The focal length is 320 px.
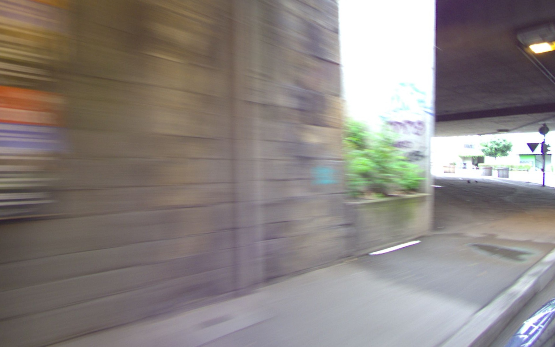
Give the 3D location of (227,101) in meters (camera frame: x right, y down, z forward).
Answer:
(-0.51, -0.71, 3.30)

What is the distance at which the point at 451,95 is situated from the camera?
14.3m

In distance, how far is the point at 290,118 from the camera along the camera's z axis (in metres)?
3.88

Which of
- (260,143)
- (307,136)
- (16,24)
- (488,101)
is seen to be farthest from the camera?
(488,101)

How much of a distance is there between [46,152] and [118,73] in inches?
31.3

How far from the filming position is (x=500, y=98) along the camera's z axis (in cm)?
1486

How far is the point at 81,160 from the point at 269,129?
1.89 meters

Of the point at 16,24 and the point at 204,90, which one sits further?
the point at 204,90

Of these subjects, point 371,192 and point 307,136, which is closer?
point 307,136

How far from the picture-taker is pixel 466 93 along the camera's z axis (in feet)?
46.3

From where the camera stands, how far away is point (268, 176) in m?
3.61

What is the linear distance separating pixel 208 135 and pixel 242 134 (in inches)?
15.7

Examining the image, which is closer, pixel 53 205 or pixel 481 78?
pixel 53 205

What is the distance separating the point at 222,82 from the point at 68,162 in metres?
1.56

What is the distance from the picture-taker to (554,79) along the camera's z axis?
11669mm

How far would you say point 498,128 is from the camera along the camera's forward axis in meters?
26.8

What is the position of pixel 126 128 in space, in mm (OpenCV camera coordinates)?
(-1251, -358, 2650)

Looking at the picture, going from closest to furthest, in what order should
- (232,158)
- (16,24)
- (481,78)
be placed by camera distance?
(16,24) → (232,158) → (481,78)

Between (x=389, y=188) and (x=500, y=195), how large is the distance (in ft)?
36.5

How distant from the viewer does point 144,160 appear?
9.00 ft

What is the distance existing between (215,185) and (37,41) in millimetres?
1750

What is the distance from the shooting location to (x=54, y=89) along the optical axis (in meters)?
2.32

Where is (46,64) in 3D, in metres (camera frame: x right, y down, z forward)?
(-1.62, -0.74, 2.22)
